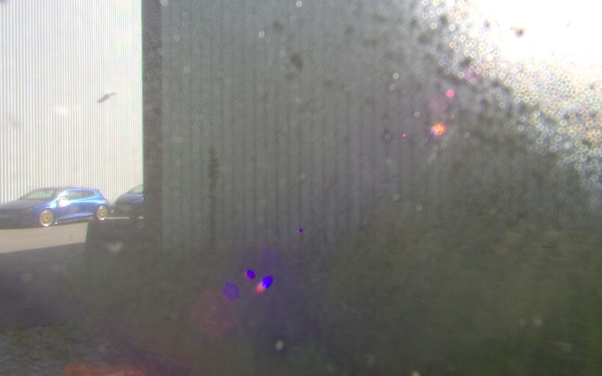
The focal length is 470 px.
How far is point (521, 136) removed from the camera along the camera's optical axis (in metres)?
5.79

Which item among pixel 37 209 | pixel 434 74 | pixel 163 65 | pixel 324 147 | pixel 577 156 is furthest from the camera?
pixel 37 209

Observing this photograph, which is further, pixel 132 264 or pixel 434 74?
pixel 132 264

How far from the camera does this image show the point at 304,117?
6.84 m

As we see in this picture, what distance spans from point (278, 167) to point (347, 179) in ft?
3.53

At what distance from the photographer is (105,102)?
26.4m

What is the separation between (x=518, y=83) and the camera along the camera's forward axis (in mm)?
5785

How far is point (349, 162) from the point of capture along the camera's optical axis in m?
6.65

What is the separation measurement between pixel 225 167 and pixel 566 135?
483 centimetres

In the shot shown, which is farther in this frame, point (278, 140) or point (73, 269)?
point (73, 269)

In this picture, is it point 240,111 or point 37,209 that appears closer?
point 240,111

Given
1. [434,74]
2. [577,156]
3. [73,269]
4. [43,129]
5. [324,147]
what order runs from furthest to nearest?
1. [43,129]
2. [73,269]
3. [324,147]
4. [434,74]
5. [577,156]

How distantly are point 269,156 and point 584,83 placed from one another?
437 centimetres

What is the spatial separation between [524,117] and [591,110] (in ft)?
2.59

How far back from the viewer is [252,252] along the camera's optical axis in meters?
5.90

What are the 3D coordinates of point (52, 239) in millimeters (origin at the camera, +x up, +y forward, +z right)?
(-1347, 13562, -6738)

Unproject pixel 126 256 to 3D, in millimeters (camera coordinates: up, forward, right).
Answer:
(-983, 7357, -2607)

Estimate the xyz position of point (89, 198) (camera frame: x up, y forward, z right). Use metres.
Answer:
(-0.37, 19.39, -8.27)

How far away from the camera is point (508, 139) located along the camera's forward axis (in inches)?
230

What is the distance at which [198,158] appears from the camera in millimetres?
7505

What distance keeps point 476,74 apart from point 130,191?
2049cm

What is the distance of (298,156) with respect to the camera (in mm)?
6895

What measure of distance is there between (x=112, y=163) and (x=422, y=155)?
78.6 feet
